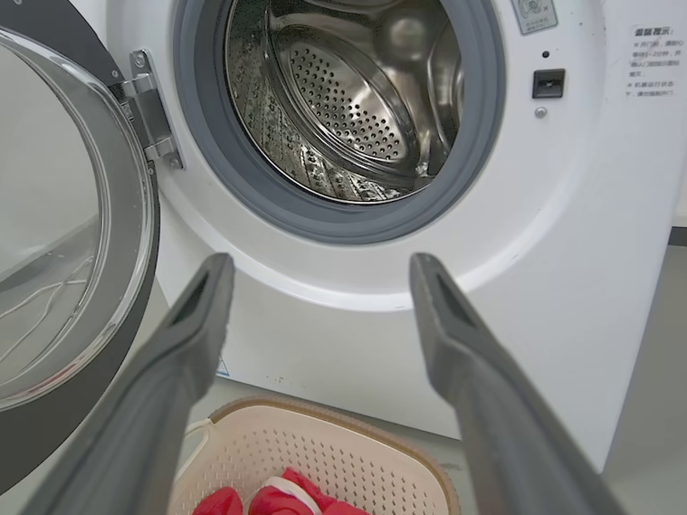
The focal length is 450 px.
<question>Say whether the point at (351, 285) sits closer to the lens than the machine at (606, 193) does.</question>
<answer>No.</answer>
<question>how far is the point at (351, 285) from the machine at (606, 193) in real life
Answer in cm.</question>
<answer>28.2 cm or so.</answer>
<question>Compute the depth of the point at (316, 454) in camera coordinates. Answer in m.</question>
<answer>Maybe 0.564 m.</answer>
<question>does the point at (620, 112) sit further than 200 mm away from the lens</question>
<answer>Yes.</answer>
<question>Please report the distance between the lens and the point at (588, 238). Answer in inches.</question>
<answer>15.6 in from the camera.</answer>
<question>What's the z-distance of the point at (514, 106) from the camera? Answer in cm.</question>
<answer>37.6 cm.</answer>
